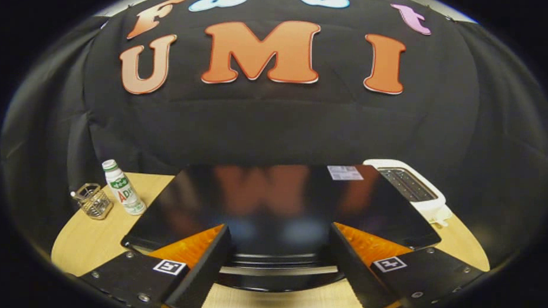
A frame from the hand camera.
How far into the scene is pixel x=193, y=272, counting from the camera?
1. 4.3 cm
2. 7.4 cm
2. 7.4 cm
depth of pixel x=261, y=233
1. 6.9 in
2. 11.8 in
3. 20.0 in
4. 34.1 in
1. 6.9 in
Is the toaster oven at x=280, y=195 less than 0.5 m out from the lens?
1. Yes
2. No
1. Yes
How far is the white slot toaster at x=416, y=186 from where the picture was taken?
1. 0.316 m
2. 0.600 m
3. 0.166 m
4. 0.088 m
1. 0.316 m
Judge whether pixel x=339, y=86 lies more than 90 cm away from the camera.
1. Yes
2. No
2. No
